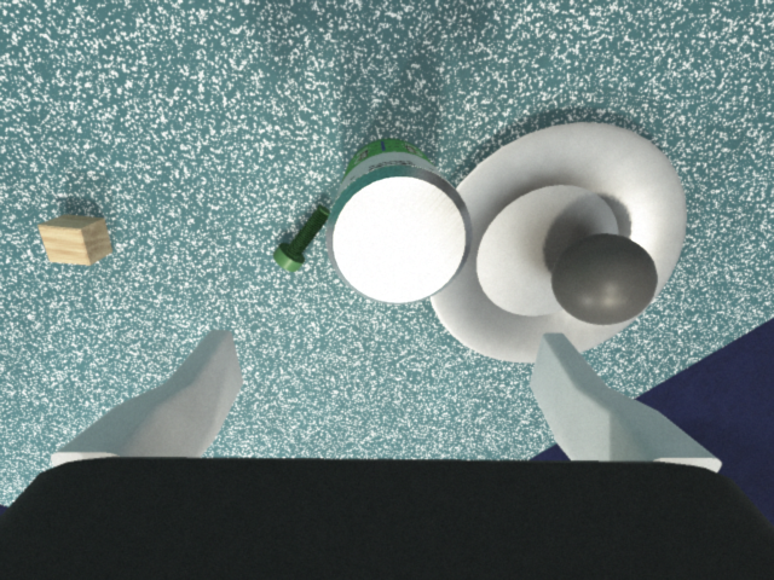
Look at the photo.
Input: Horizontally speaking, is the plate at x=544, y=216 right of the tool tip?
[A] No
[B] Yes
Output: B
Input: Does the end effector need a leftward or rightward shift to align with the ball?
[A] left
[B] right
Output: B
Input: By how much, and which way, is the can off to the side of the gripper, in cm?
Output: right by 0.4 cm
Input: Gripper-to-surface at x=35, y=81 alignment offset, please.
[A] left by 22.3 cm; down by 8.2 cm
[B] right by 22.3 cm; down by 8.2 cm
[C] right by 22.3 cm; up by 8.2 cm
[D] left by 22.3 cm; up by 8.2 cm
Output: D
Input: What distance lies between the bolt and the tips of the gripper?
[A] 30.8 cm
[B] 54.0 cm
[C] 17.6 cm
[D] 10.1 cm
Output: C
